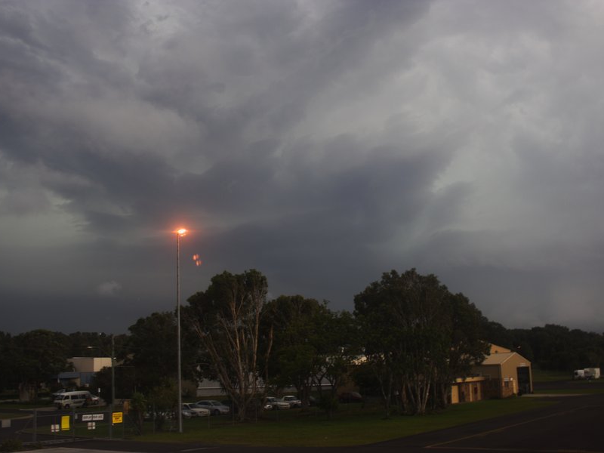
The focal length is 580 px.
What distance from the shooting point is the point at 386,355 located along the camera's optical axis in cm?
5348

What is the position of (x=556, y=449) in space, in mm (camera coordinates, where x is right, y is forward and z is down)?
(10095, 23387, 8891)

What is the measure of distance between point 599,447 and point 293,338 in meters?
37.6

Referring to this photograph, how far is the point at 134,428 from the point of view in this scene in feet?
128

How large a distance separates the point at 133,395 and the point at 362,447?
18.5m

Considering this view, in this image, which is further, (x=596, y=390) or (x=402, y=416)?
(x=596, y=390)

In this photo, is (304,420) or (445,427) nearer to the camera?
(445,427)

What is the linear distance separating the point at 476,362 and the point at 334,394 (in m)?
19.5

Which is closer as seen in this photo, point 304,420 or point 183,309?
point 304,420

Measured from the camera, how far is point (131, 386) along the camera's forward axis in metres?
76.7

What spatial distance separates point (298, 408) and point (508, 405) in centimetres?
2490

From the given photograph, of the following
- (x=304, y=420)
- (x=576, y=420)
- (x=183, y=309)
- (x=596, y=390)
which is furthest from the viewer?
(x=596, y=390)

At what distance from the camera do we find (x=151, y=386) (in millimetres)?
76330

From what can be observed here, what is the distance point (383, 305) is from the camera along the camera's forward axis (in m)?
57.4

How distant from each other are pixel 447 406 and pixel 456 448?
4195 cm

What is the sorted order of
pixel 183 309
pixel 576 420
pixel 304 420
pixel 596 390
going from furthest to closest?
pixel 596 390, pixel 183 309, pixel 304 420, pixel 576 420

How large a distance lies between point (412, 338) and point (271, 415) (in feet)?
54.9

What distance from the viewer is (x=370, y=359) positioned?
55.2 metres

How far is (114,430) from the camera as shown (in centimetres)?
4149

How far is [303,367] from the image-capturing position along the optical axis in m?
53.1

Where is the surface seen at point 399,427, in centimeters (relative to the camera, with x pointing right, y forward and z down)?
(649, 3921, 1350)

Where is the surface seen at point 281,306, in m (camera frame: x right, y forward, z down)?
(-2.24, 65.47, 9.07)

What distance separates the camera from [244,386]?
54039 mm
